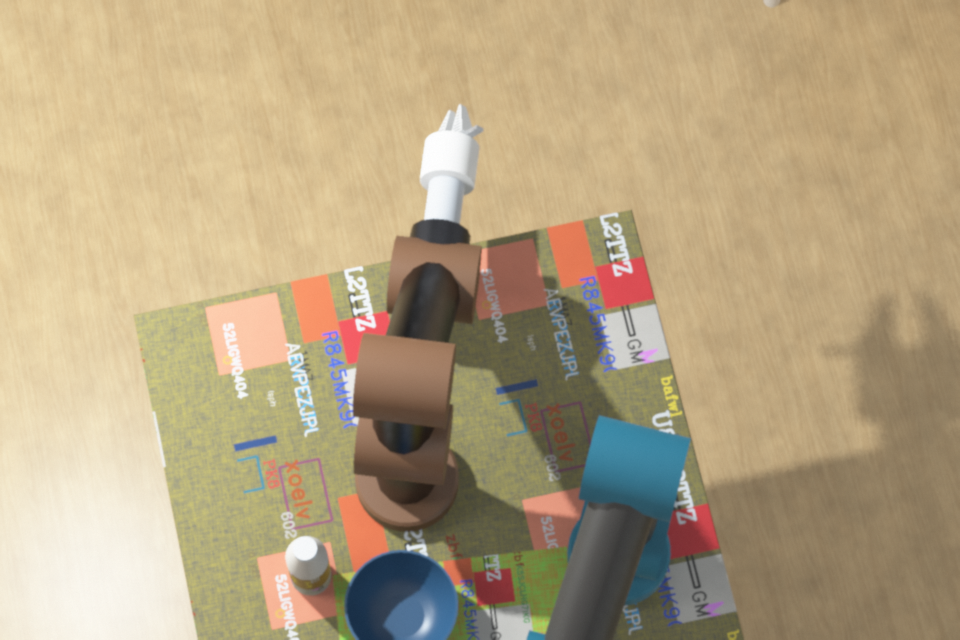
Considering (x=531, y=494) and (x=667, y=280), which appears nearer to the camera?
(x=531, y=494)

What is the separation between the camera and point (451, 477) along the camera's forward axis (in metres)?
3.758

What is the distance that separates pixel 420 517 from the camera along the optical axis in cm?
374.0

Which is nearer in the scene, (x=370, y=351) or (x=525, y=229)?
(x=370, y=351)

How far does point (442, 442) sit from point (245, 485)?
361 mm

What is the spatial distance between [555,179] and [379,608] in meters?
1.214

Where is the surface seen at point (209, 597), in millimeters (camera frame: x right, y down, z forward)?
(-352, 361, 3740)

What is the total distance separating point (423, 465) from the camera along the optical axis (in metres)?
3.561

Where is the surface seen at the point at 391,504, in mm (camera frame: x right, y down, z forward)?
(-115, 240, 3746)

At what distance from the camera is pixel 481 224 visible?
472.5 cm

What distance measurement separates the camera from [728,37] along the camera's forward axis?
483.6cm

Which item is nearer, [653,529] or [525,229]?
[653,529]

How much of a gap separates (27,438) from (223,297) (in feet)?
2.783

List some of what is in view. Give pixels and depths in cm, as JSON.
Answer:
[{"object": "bottle", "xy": [308, 565], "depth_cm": 363.4}]

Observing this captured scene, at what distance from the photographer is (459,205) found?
379.4 centimetres

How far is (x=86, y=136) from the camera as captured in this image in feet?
15.665

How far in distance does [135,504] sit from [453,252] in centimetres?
106.0

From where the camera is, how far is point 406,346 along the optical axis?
3.448 meters
